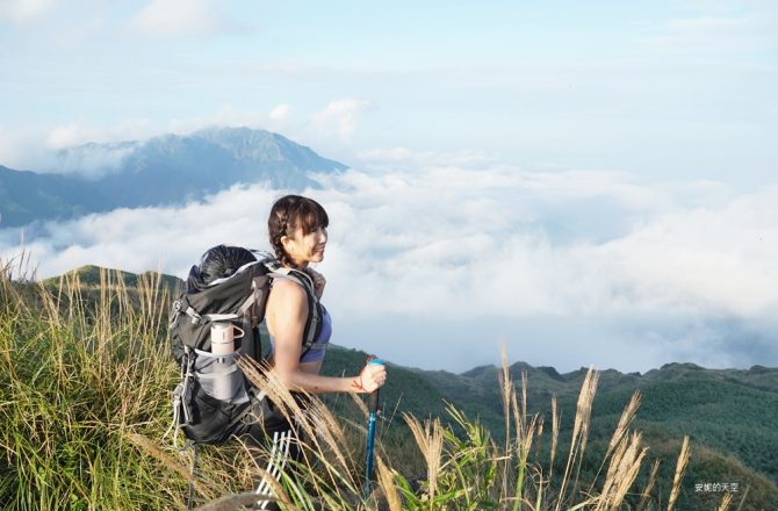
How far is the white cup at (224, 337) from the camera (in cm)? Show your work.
Endpoints: (225, 321), (225, 355)
Real size ~ 18.5 cm
Apparent size = 355 - 321 = 34 px
Focal length ~ 740 px
Depth = focal length * real size / apparent size = 740 * 18.5 / 34 = 402.6 cm
